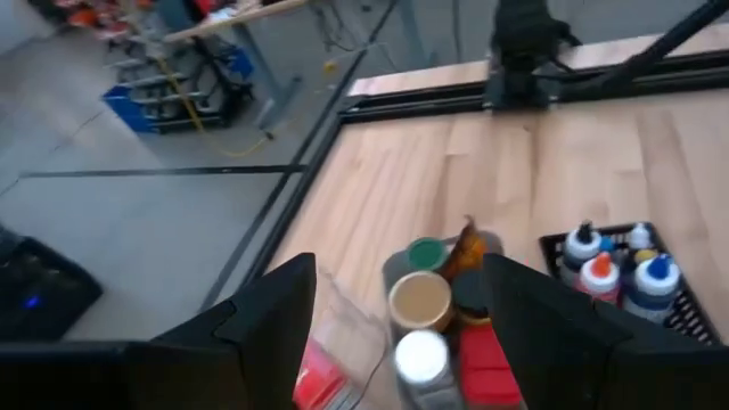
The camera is 42.9 centimeters above the table.
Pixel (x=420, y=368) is 11.3 centimeters above the table.
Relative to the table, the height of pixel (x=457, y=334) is 8.9 centimeters.
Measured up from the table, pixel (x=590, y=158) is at 0.0 centimeters.
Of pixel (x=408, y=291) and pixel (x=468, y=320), pixel (x=408, y=291) is higher.
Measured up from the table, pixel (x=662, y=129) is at 0.0 centimeters.
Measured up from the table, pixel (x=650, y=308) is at 6.9 centimeters.
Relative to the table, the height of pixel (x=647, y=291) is 9.0 centimeters.
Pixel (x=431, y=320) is 11.7 centimeters above the table.
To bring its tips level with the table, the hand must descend 33.7 centimeters.
